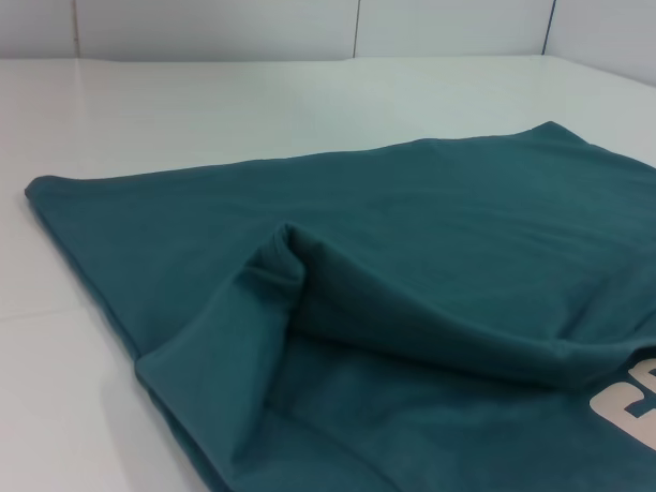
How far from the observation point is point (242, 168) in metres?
0.543

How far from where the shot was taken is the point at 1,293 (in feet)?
1.143

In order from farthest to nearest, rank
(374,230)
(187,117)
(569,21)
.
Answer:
(569,21) → (187,117) → (374,230)

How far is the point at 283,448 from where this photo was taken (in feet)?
0.843

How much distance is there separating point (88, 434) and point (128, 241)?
6.60 inches

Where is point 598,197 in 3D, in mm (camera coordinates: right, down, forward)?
(226, -40, 555)

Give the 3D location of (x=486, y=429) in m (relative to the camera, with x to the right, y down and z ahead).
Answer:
(0.067, 0.078, 0.279)

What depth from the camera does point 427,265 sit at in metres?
0.416

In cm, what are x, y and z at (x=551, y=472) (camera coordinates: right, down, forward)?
(8.8, 9.0, 26.1)

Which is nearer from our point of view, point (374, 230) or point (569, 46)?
point (374, 230)

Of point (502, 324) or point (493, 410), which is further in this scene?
point (502, 324)

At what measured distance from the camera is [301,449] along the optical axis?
25.6cm

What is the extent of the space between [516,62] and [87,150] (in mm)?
763

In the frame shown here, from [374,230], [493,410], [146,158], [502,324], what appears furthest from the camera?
[146,158]

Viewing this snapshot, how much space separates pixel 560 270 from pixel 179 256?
0.794 ft

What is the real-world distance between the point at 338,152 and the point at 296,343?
31.2 centimetres

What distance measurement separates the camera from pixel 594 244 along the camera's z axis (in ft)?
1.536

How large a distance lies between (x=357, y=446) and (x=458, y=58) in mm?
924

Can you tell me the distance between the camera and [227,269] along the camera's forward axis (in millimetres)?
387

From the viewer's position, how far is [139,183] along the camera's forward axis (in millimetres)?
493

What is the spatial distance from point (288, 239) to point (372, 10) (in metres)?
0.778

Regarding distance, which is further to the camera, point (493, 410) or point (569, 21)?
point (569, 21)

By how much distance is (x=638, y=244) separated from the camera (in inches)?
18.67
